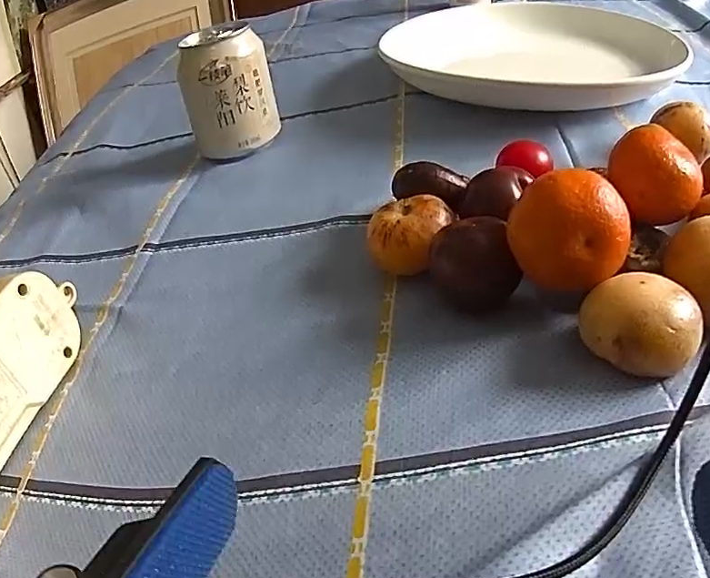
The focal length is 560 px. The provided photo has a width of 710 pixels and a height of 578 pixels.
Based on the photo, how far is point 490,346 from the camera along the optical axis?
0.206 metres

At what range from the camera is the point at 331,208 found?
31.7cm

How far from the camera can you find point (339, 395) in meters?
0.202

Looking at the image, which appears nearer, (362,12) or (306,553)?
(306,553)

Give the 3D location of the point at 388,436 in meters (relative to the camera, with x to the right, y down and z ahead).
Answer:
(0.010, 0.048, 0.180)

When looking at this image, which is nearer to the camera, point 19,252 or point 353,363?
point 353,363

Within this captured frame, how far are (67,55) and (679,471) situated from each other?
173.1 cm

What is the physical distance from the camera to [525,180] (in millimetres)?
245

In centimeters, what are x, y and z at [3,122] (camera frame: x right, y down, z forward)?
(-106.3, -48.3, 136.6)

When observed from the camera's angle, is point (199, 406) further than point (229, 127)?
No

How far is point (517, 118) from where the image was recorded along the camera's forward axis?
0.365 meters

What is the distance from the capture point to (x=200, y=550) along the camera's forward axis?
94mm

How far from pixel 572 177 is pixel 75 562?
233 mm

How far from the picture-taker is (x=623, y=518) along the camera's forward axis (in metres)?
0.125

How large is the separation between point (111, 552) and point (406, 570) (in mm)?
85

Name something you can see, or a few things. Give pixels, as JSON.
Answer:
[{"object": "black braided cable", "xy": [632, 498]}]

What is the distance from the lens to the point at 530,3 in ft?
1.636

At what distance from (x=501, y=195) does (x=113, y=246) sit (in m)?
0.243
